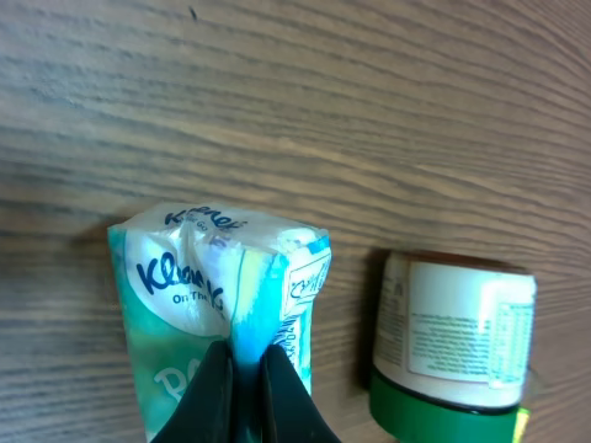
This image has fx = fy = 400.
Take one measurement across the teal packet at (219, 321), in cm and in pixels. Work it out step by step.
True span: about 5.0 cm
Endpoints: (124, 321), (310, 321)
Span in the image = 310 - 124 = 186 px
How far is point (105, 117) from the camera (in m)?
0.138
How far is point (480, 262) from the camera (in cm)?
18.4
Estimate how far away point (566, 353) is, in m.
0.358
